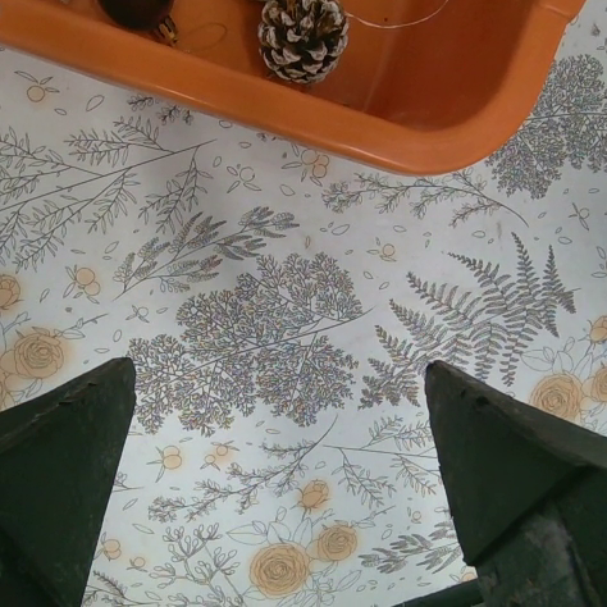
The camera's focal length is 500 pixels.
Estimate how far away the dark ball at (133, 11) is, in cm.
23.1
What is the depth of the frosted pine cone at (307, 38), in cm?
23.8
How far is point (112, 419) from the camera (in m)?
0.129
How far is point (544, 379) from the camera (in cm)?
33.1
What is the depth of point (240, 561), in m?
0.319
